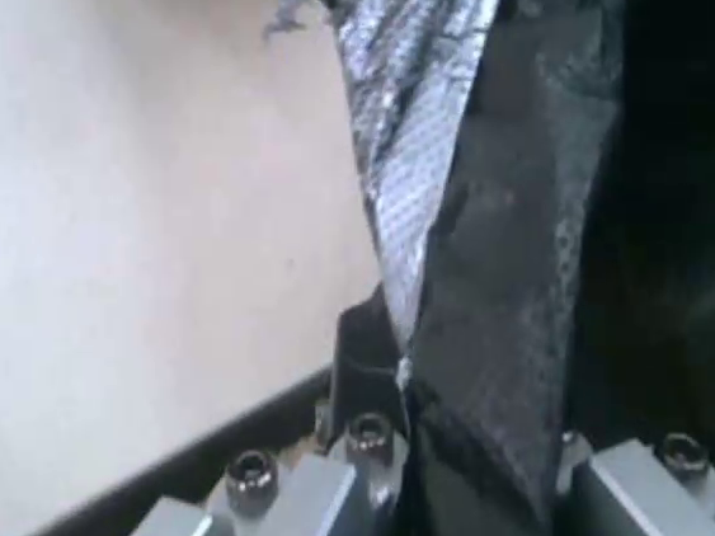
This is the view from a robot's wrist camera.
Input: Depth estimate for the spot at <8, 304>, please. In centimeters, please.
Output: Looks like 48.3 centimeters.
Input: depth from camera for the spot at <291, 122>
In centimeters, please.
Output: Roughly 51.3 centimeters from the viewpoint.
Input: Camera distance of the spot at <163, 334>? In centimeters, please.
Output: The spot at <163, 334> sits about 55.1 centimeters away.
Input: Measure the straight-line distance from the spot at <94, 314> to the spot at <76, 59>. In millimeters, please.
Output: Roughly 164 millimeters in a straight line.
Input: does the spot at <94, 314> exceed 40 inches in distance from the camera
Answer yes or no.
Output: no
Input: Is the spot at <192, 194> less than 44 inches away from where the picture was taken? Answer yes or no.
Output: yes
